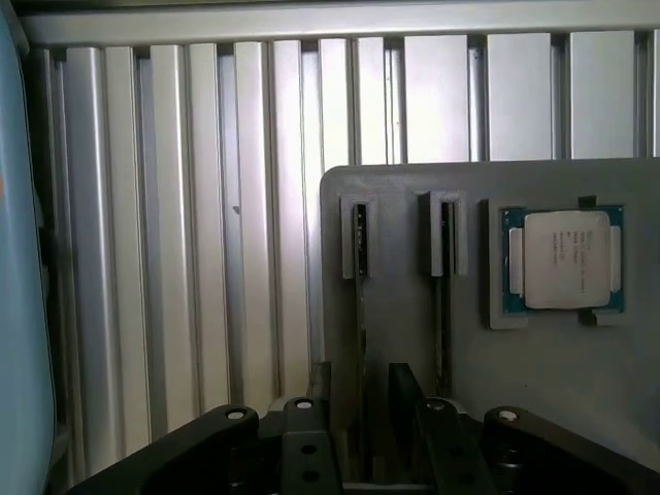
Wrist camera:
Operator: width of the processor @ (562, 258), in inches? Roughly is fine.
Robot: 2 in.
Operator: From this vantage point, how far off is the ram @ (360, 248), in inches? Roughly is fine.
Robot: 7 in.
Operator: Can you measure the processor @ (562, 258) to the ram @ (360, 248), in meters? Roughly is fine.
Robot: 0.09 m.
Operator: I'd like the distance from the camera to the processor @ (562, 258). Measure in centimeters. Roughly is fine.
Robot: 17 cm.
